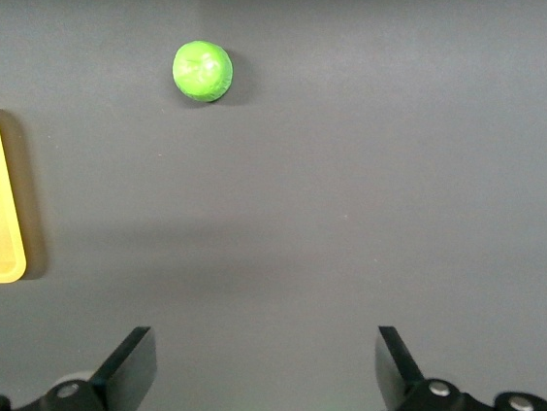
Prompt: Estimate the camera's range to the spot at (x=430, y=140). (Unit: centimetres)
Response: About 53.5 centimetres.

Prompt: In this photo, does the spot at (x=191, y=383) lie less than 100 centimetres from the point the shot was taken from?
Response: Yes.

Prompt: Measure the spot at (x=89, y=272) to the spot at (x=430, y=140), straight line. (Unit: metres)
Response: About 0.559 metres.

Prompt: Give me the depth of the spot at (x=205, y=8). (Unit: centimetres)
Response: About 50.7 centimetres.

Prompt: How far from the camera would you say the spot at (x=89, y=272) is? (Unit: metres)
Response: About 0.599 metres.

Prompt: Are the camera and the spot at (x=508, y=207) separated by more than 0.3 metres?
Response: Yes.

